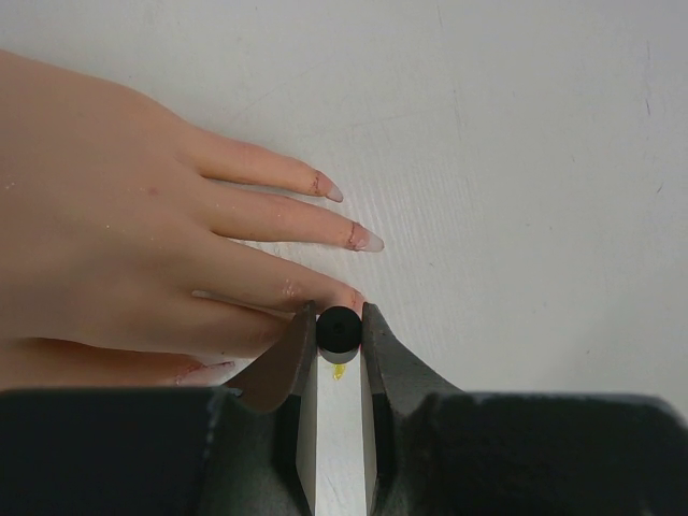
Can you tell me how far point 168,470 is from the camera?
31mm

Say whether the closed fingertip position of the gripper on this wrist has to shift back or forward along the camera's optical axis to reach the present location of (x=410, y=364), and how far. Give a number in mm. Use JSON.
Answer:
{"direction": "back", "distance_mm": 58}

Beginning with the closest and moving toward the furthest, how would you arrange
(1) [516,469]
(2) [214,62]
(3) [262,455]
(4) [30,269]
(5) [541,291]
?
(1) [516,469]
(3) [262,455]
(4) [30,269]
(2) [214,62]
(5) [541,291]

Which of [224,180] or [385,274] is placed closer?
[224,180]

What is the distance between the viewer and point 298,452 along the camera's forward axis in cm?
6.7

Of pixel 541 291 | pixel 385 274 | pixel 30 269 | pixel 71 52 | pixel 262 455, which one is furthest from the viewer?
pixel 541 291

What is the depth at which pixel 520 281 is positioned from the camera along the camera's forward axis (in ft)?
0.82

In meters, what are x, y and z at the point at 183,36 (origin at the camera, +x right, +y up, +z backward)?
(-0.056, 0.078, -0.143)

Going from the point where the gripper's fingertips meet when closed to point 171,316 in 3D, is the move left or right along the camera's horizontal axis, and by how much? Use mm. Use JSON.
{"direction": "left", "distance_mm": 47}

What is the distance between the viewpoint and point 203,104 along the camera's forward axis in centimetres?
14.8

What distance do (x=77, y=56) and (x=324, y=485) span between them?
18.5 cm

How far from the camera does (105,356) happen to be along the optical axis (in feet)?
0.39

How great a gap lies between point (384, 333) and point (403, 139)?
0.12 m

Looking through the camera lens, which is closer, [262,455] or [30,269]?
[262,455]

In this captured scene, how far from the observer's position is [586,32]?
27.8 centimetres

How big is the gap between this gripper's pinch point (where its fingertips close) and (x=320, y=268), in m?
0.03

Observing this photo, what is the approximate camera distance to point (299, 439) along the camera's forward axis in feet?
0.22

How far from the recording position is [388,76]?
191 millimetres

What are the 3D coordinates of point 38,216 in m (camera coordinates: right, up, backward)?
(-0.069, 0.011, -0.093)

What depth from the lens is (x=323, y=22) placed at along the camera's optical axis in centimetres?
17.2

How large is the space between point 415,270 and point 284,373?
0.424ft

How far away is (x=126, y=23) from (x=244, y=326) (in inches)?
4.10

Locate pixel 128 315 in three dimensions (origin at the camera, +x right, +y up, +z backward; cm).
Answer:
(-5.7, -1.3, -10.9)

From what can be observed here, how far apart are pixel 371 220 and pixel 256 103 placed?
0.07 meters

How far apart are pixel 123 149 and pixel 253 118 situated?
2.42 inches

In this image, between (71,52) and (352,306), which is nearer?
(71,52)

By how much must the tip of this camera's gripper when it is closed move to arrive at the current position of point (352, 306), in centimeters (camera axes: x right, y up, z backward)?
(0.4, 0.1, -1.7)
